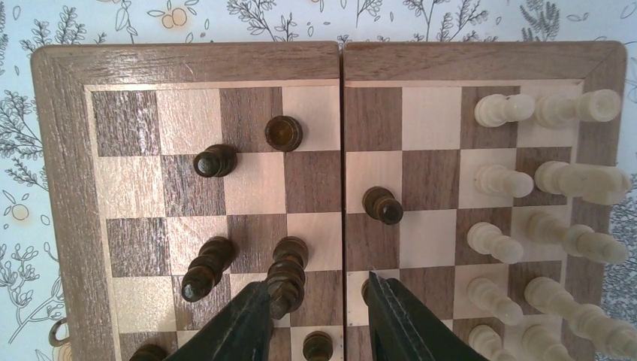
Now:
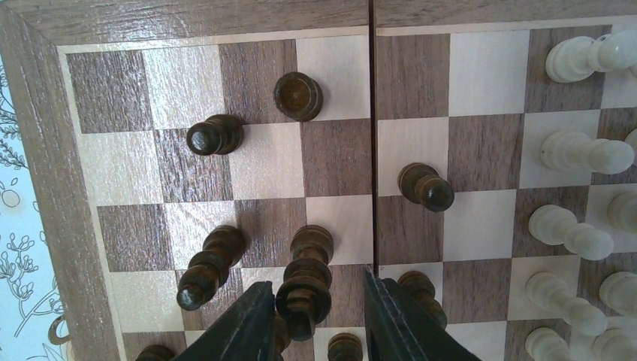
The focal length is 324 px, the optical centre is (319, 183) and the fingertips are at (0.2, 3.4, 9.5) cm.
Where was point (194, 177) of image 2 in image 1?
[193, 195]
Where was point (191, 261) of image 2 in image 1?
[192, 263]
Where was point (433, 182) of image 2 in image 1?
[387, 201]
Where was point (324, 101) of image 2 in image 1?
[304, 136]
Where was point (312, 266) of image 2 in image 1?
[293, 269]
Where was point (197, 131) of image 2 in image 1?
[203, 158]
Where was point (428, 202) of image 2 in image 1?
[383, 217]
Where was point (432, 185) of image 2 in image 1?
[386, 203]
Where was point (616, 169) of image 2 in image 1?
[521, 193]
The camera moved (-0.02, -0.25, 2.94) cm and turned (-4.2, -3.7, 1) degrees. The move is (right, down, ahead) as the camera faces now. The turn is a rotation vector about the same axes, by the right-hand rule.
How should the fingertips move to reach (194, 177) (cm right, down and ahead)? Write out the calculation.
Same point in image 1: (193, 195)
Lens distortion: small
Without the rotation = (193, 195) rotated by (4.2, 3.7, -1) degrees = (217, 173)
Disparity in x = 217 - 194 = 23 px
Pixels from centre = 217 - 319 = -102 px
Depth = (focal length * move right - pixels from centre * move ahead) / disparity = (324 * (-0.02) - (-102) * 2.94) / 23 = (-6.48 - (-299.88)) / 23 = 293.4 / 23 = 12.8 cm
Right of the camera = (x - centre x) * depth / focal length = (194 - 319) * 12.8 / 324 = -4.9 cm
Down from the camera = (y - centre y) * depth / focal length = (177 - 183) * 12.8 / 324 = -0.2 cm
From the fingertips = (right, down, depth) - fingertips = (-4.9, -0.2, 12.8) - (0.2, 3.4, 9.5) = (-5.1, -3.6, 3.3) cm
Would closing now pinch that exact spot? no
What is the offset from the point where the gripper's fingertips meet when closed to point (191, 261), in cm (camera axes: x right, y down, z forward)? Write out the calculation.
Same point in image 1: (192, 263)
Lens distortion: small
Without the rotation = (192, 263) rotated by (4.2, 3.7, -1) degrees = (218, 239)
Disparity in x = 218 - 191 = 27 px
Pixels from centre = 218 - 319 = -101 px
Depth = (focal length * move right - pixels from centre * move ahead) / disparity = (324 * (-0.02) - (-101) * 2.94) / 27 = (-6.48 - (-296.94)) / 27 = 290.46 / 27 = 10.8 cm
Right of the camera = (x - centre x) * depth / focal length = (191 - 319) * 10.8 / 324 = -4.3 cm
Down from the camera = (y - centre y) * depth / focal length = (261 - 183) * 10.8 / 324 = 2.6 cm
From the fingertips = (right, down, depth) - fingertips = (-4.3, 2.6, 10.8) - (0.2, 3.4, 9.5) = (-4.5, -0.8, 1.3) cm
Would closing now pinch that exact spot? maybe
